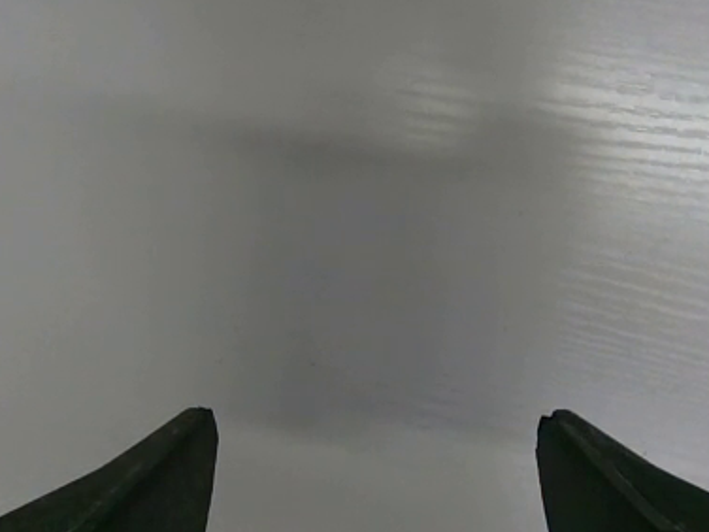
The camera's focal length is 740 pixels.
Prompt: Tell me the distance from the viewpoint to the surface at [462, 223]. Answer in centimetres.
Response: roughly 21.8 centimetres

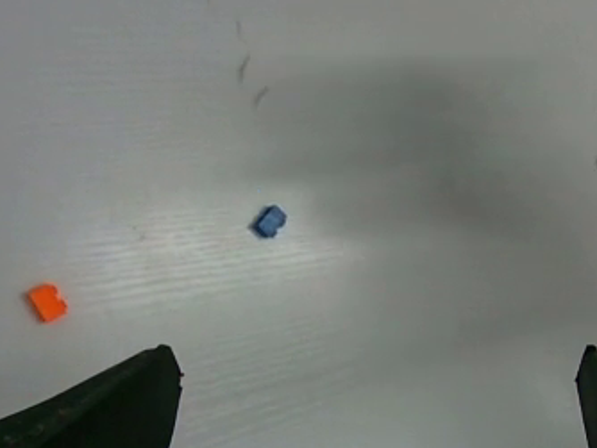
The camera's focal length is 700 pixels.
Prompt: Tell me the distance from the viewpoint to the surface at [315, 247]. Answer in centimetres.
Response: roughly 40.4 centimetres

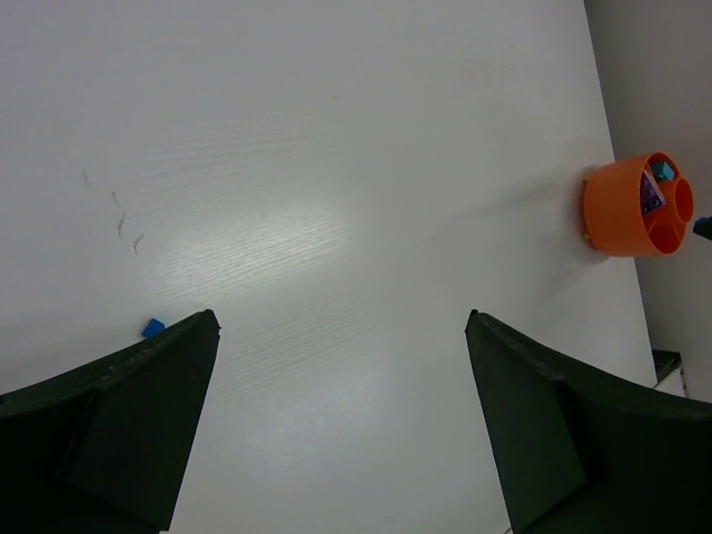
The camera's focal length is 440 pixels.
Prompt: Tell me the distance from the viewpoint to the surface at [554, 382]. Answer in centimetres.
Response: roughly 8.5 centimetres

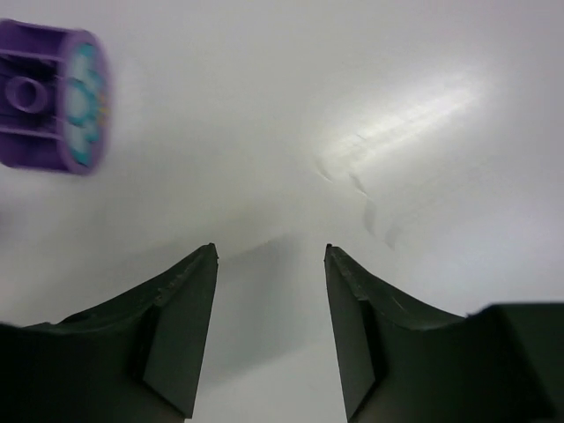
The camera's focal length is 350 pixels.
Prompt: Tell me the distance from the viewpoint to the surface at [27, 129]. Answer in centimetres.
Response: roughly 13.6 centimetres

